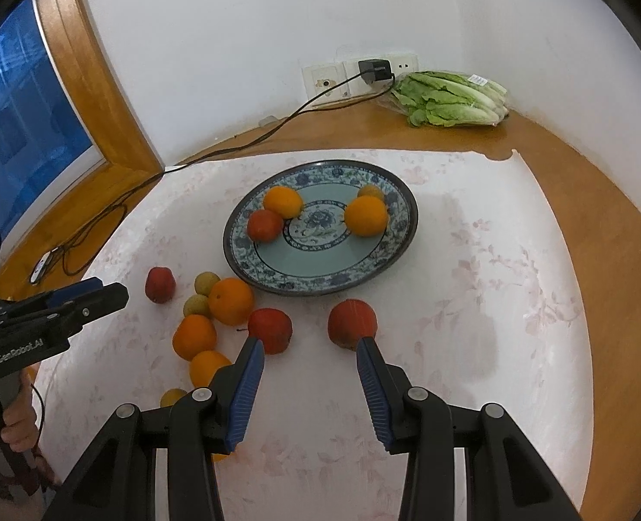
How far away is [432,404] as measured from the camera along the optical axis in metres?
0.068

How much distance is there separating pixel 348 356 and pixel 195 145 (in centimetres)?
50.4

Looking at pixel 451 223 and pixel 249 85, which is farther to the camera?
pixel 249 85

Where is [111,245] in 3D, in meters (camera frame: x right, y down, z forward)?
(-0.325, -0.029, 0.321)

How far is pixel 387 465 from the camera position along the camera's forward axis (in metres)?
0.116

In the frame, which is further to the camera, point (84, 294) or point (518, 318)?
point (518, 318)

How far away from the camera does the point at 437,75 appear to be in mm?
347

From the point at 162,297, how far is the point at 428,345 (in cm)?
22.3

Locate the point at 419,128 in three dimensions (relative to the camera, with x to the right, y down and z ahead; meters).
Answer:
(0.157, -0.211, 0.365)

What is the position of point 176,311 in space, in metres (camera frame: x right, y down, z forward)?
(-0.131, 0.045, 0.215)

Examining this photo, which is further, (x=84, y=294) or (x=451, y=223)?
(x=451, y=223)

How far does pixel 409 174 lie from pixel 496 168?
12.0 centimetres

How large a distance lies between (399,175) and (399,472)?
0.276 m

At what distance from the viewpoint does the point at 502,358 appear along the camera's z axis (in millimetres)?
137

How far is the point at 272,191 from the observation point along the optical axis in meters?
0.242

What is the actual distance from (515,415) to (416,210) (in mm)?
173

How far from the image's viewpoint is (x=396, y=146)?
33.6 centimetres

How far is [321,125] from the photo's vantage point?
42.4 cm

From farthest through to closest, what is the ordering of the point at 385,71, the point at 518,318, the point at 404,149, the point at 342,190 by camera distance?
the point at 385,71, the point at 404,149, the point at 342,190, the point at 518,318

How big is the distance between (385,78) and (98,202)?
0.645 metres

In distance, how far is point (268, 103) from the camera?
1.507 ft

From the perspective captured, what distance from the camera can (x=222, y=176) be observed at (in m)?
0.364

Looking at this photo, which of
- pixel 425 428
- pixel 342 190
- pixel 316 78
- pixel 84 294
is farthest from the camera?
pixel 316 78
